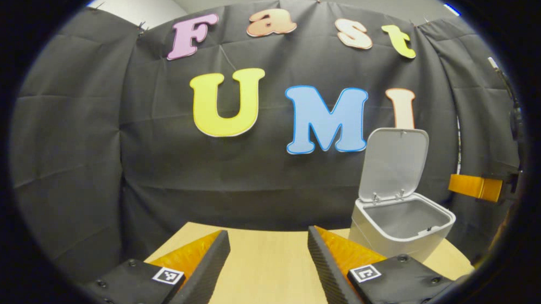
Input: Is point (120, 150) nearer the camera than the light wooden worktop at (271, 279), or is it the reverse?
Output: the light wooden worktop at (271, 279)
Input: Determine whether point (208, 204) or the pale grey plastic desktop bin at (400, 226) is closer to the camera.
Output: the pale grey plastic desktop bin at (400, 226)
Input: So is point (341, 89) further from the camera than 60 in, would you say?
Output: no
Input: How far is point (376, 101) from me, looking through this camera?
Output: 30.5 in
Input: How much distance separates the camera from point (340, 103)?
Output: 30.4 in
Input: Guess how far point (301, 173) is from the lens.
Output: 31.3 in
